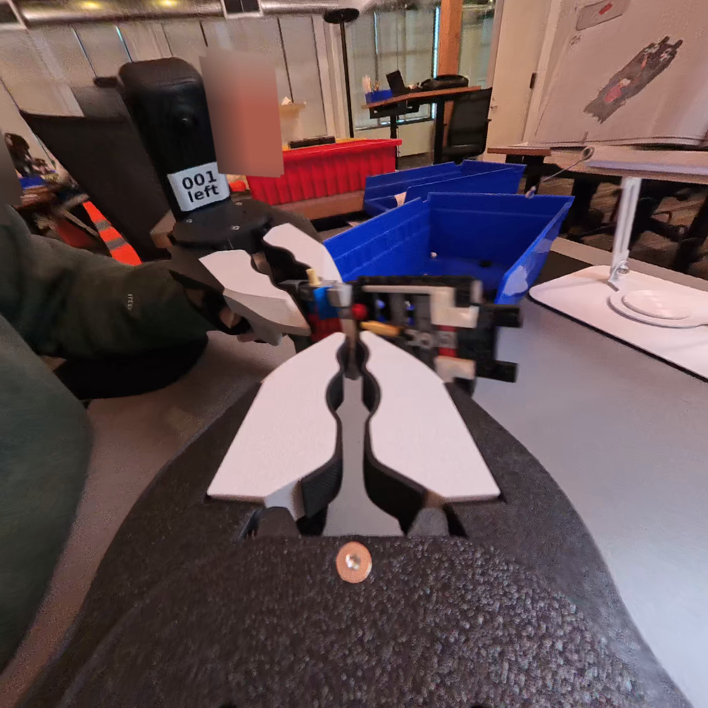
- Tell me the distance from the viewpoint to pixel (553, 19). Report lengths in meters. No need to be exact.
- 3.58 meters.
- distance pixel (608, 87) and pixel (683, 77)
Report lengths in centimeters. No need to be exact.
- 7 centimeters.
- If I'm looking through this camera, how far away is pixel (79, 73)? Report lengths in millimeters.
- 4646 millimeters.
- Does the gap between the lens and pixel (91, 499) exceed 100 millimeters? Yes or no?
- Yes.
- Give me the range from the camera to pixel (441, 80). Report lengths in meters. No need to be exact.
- 2.69 meters.
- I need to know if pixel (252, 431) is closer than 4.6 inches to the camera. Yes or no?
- Yes.
